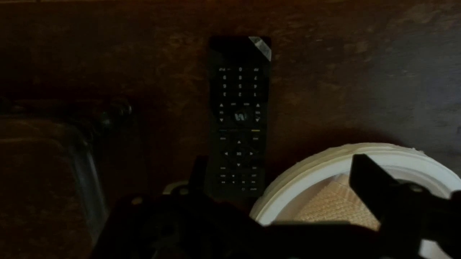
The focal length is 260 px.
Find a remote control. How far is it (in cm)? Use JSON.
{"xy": [239, 62], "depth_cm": 23.2}
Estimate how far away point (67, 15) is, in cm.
24.1
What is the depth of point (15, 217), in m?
0.166
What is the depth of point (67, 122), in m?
0.162
